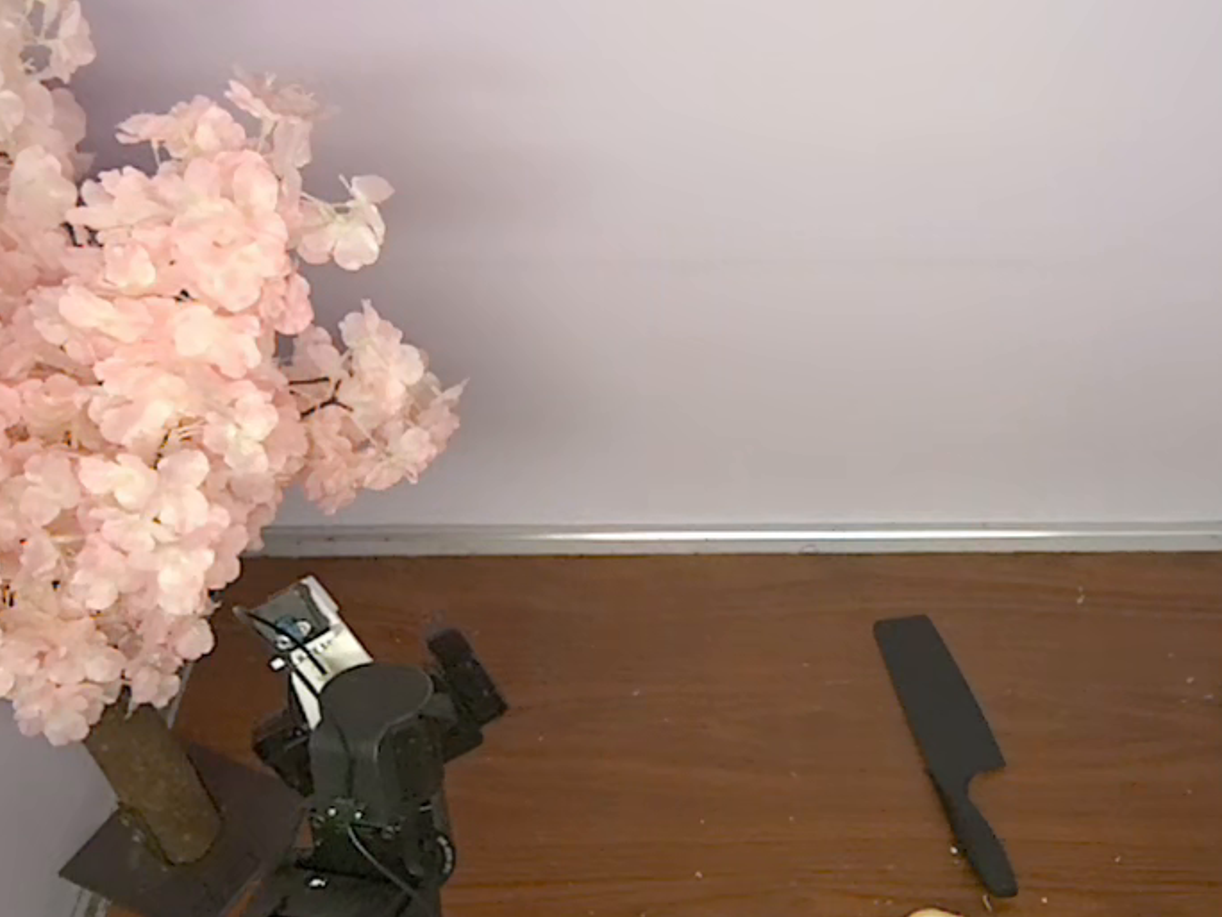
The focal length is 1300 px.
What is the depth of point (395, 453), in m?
0.776
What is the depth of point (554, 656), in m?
1.244
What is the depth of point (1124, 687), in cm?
112.7
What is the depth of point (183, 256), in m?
0.636
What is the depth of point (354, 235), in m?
0.686
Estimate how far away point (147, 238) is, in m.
0.646
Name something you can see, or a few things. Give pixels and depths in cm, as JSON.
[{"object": "dark metal tree base plate", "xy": [118, 866], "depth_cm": 102.4}, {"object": "pink cherry blossom tree", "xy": [97, 358], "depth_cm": 65.2}]
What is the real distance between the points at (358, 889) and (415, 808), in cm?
5.0
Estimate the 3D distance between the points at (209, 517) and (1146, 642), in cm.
80.3
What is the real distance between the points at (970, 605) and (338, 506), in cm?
61.6
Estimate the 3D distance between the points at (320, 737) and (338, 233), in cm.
26.9
